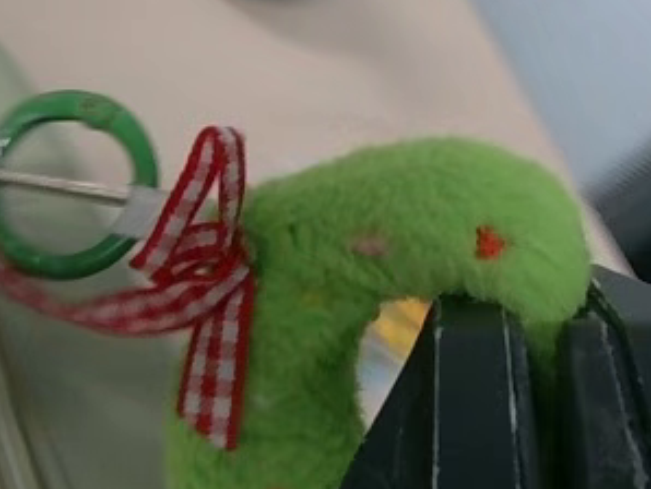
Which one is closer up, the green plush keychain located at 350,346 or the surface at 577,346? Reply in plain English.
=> In this photo, of the green plush keychain located at 350,346 and the surface at 577,346, the one closer to the camera is the surface at 577,346.
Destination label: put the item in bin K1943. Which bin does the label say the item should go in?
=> The item should go in bin K1943.
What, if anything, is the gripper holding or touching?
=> The gripper is holding one end of a fuzzy green plush item.
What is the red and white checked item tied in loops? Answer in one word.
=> Ribbon
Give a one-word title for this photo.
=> Grasping
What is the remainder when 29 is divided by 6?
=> The remainder is 5.
